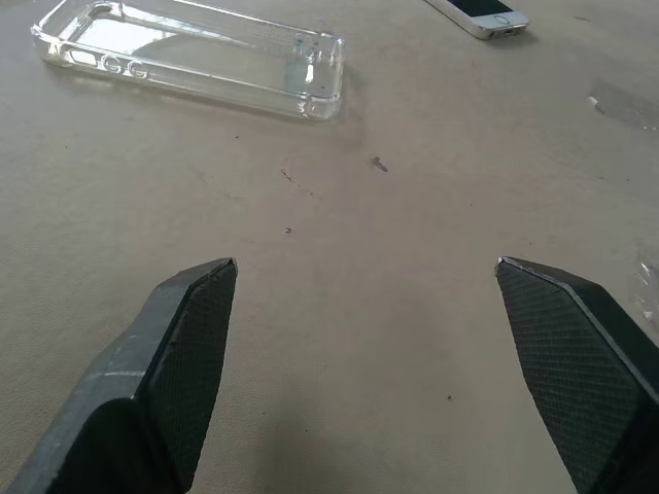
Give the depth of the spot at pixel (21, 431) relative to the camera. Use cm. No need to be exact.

9

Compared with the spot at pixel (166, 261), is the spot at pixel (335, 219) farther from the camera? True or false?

true

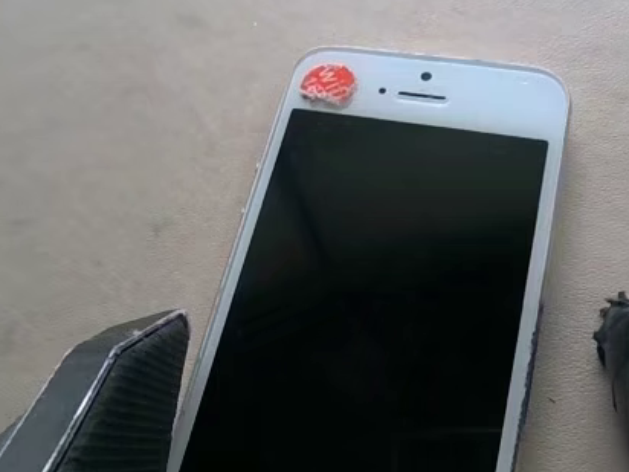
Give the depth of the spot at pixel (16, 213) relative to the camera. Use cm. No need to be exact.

15

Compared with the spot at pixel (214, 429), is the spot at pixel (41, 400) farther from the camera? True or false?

false

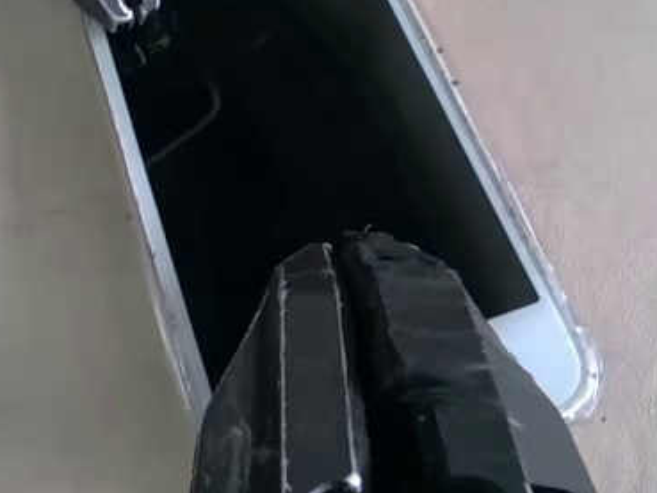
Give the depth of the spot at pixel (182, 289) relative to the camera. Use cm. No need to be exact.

11

